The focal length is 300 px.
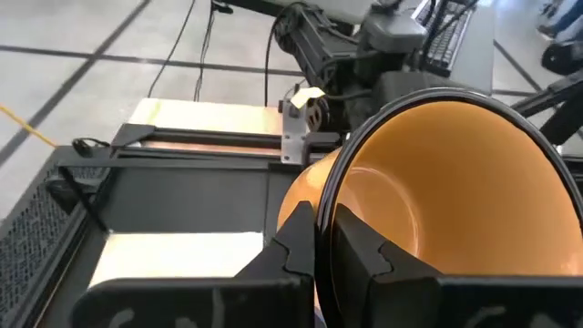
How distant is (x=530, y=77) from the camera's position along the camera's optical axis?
2.344m

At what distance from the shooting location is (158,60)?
7.577 ft

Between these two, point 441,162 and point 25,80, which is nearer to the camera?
point 441,162

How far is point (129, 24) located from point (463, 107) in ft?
10.794

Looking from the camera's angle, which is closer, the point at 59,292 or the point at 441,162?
the point at 441,162

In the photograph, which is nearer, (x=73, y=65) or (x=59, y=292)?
(x=59, y=292)

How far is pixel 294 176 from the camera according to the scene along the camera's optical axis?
526 mm

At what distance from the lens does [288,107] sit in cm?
62.6

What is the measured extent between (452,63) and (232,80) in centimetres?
174.1

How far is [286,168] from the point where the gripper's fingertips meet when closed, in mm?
423

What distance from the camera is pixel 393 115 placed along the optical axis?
0.103 meters

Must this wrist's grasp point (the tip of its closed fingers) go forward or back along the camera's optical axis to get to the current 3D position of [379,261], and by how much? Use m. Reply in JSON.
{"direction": "back", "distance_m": 0.046}

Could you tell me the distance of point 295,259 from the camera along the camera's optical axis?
65mm

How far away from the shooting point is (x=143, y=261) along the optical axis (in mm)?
362

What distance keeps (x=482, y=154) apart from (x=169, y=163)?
1.613 ft

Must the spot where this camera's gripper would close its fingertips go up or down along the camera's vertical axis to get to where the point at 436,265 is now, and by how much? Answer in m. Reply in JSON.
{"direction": "down", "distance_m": 0.029}

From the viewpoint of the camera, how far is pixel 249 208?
1.556ft

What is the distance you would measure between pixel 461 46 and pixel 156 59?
88.76 inches

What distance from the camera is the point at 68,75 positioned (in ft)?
6.896

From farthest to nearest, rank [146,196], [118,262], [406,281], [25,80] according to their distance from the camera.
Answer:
[25,80]
[146,196]
[118,262]
[406,281]

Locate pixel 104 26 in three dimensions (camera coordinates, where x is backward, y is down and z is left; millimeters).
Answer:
(-2626, -1258, 1707)

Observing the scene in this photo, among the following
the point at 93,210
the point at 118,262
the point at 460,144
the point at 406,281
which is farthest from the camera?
the point at 93,210

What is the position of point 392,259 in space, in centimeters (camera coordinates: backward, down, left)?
(-6.5, 2.0, -2.2)

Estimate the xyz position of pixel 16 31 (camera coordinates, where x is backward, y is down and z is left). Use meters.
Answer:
(-2.448, -1.130, 2.315)

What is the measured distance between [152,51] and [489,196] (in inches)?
108.58

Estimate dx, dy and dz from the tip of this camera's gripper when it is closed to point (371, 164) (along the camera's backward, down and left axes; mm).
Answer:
(-36, -20, -28)
